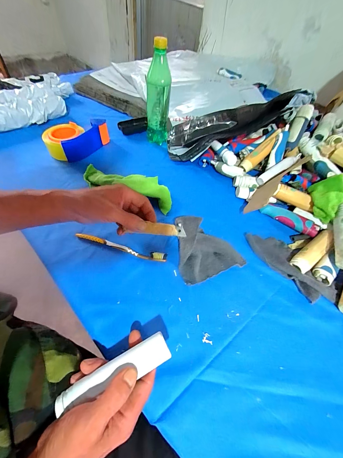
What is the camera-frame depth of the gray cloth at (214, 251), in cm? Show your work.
Edges: (178, 261), (245, 261)
Real size across the view ≈ 13.0 cm
Size in pixels = 245 − 178 = 67 px
Focal length ≈ 200 px
Distance = focal length × real size / size in pixels = 200 × 13.0 / 67 = 38.8 cm
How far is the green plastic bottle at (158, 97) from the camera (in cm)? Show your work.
Edges: (159, 36), (158, 145)
Real size across the view ≈ 28.8 cm
Size in pixels = √((159 − 158)² + (145 − 36)²) = 109 px
Distance = focal length × real size / size in pixels = 200 × 28.8 / 109 = 52.8 cm
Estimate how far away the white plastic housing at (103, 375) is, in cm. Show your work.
Edges: (54, 412), (167, 344)
Real size across the view ≈ 16.0 cm
Size in pixels = √((167 − 54)² + (412 − 344)²) = 132 px
Distance = focal length × real size / size in pixels = 200 × 16.0 / 132 = 24.2 cm
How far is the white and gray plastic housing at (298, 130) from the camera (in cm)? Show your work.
Edges: (309, 104), (286, 151)
Real size across the view ≈ 13.7 cm
Size in pixels = √((309 − 286)² + (151 − 104)²) = 52 px
Distance = focal length × real size / size in pixels = 200 × 13.7 / 52 = 52.7 cm
